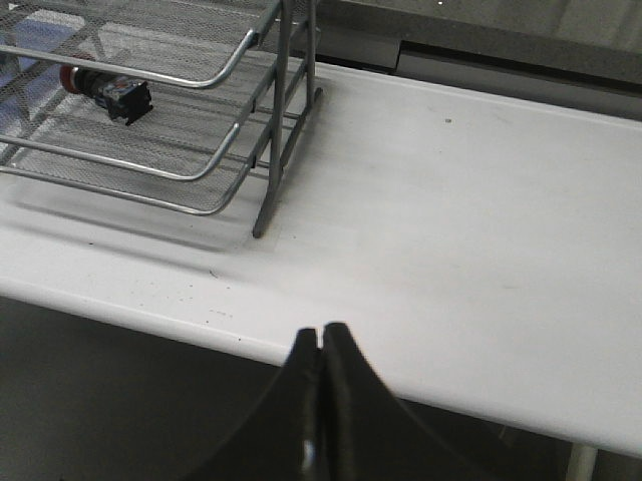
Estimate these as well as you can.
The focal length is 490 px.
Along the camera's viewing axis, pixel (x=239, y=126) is 387 mm out.
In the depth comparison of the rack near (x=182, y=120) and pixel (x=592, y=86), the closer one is the rack near (x=182, y=120).
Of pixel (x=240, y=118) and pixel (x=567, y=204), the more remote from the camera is pixel (x=567, y=204).
